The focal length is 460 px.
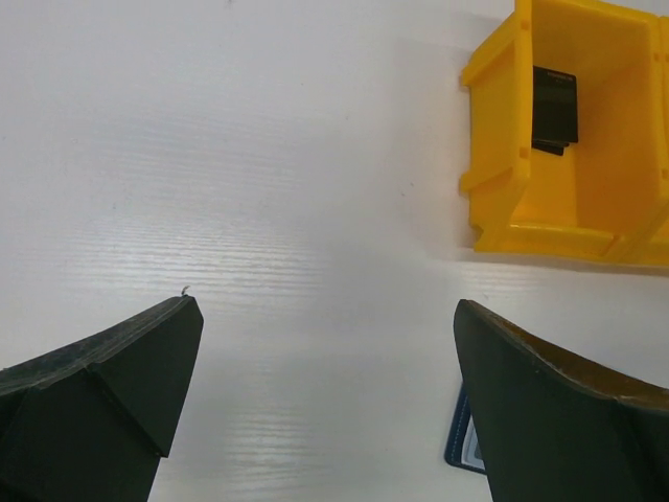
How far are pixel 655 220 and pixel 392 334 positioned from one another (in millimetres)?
202

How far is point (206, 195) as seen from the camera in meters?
0.308

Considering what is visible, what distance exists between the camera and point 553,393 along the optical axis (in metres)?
0.078

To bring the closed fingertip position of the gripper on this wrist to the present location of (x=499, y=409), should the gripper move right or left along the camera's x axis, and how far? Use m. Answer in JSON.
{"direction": "right", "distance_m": 0.042}

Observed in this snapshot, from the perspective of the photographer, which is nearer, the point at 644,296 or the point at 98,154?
the point at 98,154

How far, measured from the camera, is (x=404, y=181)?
345mm

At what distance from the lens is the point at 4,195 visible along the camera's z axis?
0.916 feet

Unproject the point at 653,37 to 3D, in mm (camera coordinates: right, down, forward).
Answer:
(231, -154, 323)

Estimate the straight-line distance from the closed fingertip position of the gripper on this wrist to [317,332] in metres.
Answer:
0.167

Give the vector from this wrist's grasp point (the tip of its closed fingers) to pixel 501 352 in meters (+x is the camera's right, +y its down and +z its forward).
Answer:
(0.041, 0.005, -0.046)

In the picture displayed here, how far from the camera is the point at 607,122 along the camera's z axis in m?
0.354

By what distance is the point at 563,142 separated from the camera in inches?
14.85

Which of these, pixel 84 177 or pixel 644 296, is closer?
pixel 84 177

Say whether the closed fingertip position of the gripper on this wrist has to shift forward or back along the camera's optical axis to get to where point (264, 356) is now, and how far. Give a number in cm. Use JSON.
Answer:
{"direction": "forward", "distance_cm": 15.2}

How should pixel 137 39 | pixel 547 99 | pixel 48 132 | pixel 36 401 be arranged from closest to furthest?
pixel 36 401 → pixel 48 132 → pixel 137 39 → pixel 547 99

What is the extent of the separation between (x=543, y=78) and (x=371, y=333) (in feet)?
0.851

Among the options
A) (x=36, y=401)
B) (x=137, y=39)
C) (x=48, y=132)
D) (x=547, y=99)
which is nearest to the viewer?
(x=36, y=401)

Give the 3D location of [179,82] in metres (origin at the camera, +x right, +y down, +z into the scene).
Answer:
(-0.108, -0.117, 0.316)

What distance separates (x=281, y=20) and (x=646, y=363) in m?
0.405

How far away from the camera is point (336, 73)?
345 millimetres

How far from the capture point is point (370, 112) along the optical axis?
13.66 inches

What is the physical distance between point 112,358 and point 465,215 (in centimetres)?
30.3

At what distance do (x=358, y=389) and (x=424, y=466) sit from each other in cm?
7.4

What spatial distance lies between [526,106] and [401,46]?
0.123m

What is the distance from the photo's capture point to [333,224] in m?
0.327

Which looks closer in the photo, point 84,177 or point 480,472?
point 84,177

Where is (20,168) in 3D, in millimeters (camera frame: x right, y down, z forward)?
(-196, -51, 283)
